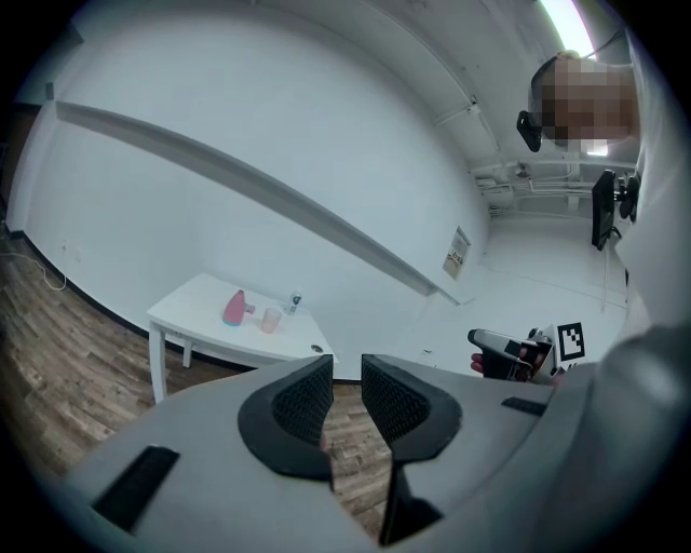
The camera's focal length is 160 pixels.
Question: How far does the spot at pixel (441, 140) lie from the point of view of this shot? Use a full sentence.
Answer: The spot at pixel (441, 140) sits 134.1 cm from the camera.

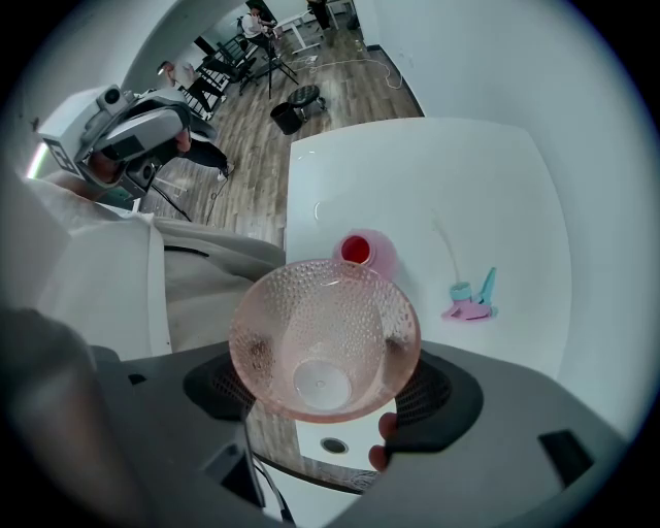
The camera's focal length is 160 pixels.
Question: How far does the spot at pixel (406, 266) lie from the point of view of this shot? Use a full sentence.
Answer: The spot at pixel (406, 266) sits 23.5 cm from the camera.

